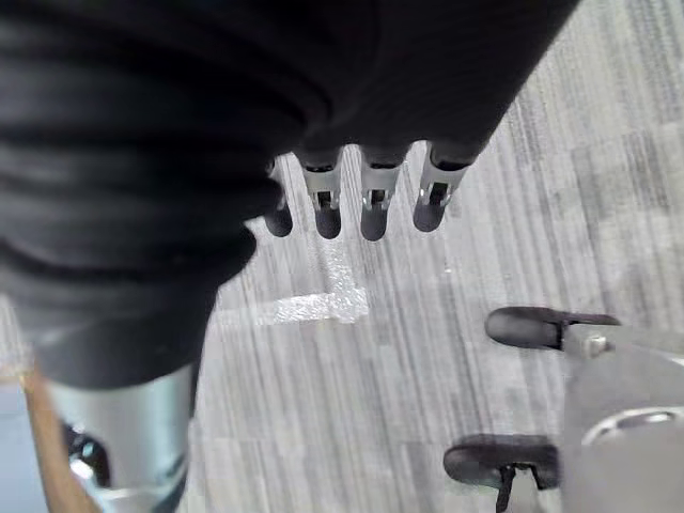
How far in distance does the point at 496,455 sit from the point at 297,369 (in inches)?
17.14

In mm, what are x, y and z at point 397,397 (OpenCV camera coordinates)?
(146, 255, 694)

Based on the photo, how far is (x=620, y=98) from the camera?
0.510m

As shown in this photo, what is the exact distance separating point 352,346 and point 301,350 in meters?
0.133

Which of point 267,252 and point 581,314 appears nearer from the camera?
point 581,314

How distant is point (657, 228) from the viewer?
50.2cm

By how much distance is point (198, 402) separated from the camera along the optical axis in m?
0.997

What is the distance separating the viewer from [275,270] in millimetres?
817

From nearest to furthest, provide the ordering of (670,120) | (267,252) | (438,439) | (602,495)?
(602,495), (670,120), (438,439), (267,252)

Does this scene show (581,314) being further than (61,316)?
Yes

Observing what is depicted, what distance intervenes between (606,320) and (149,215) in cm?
67.2

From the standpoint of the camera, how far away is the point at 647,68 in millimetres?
494

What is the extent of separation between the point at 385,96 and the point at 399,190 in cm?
61.1

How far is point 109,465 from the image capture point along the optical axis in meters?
0.098

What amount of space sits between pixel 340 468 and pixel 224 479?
402 millimetres

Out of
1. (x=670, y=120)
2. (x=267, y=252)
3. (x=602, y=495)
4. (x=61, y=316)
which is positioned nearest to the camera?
(x=61, y=316)

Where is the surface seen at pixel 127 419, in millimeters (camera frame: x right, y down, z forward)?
(-54, 40, 92)

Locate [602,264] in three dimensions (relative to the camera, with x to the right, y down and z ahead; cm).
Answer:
(43.4, -1.4, 53.1)

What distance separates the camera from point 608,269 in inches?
20.77

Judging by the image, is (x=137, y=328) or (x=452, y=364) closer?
(x=137, y=328)

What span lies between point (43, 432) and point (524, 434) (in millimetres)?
1324

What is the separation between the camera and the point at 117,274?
0.070 metres

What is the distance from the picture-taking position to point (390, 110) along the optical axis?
77mm
